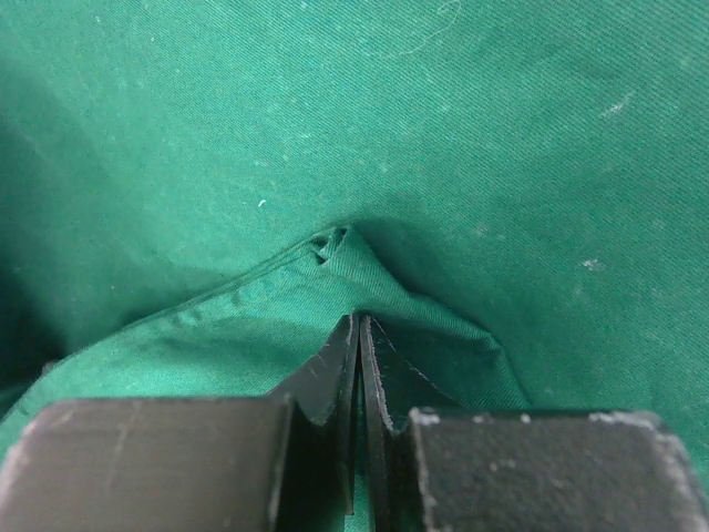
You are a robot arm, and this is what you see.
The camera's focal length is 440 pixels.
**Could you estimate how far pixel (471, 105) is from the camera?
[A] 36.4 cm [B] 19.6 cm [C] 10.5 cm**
[C] 10.5 cm

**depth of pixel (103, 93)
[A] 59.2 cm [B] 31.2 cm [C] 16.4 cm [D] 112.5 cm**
[C] 16.4 cm

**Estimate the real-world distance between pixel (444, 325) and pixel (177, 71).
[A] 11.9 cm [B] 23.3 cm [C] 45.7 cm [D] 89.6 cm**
[A] 11.9 cm

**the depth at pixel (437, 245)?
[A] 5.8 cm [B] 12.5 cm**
[B] 12.5 cm

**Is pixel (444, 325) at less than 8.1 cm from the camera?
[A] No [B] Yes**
[A] No

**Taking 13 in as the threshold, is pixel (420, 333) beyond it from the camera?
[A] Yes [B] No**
[B] No

